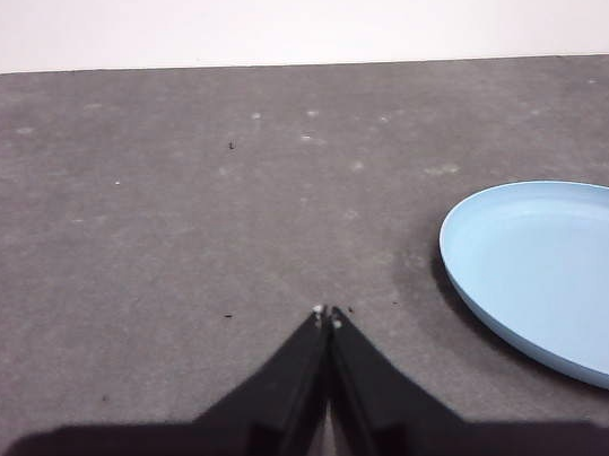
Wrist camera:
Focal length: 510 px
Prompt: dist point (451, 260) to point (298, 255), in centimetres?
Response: They're about 10 centimetres apart.

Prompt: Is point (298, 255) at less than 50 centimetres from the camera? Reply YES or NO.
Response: YES.

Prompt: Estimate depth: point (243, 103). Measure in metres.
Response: 0.62 metres from the camera.

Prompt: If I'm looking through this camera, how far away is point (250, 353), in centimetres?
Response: Maybe 28 centimetres.

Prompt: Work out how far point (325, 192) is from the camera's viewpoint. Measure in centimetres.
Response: 44 centimetres or so.

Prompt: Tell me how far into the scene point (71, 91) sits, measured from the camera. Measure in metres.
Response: Maybe 0.65 metres.

